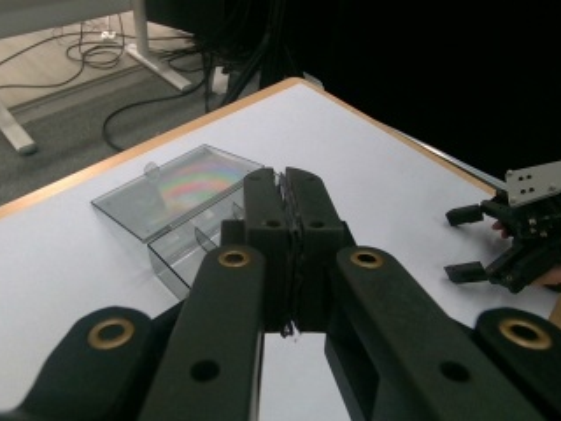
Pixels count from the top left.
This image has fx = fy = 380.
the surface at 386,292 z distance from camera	6.9 centimeters
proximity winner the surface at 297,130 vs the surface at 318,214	the surface at 318,214
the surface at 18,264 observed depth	37.9 centimeters
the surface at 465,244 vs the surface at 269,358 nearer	the surface at 269,358
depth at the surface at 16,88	161.7 centimeters
